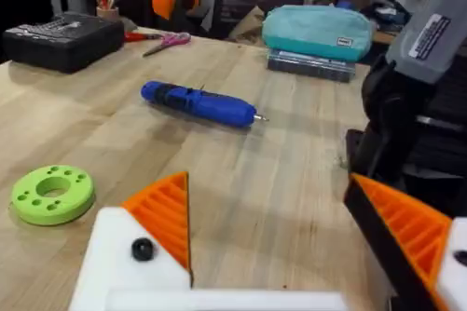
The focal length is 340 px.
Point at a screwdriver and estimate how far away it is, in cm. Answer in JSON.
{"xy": [196, 101], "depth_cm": 56.2}
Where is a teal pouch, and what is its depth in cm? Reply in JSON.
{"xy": [317, 29], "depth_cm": 74.0}
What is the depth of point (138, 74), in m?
0.720
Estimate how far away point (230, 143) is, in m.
0.528
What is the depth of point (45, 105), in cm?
58.6
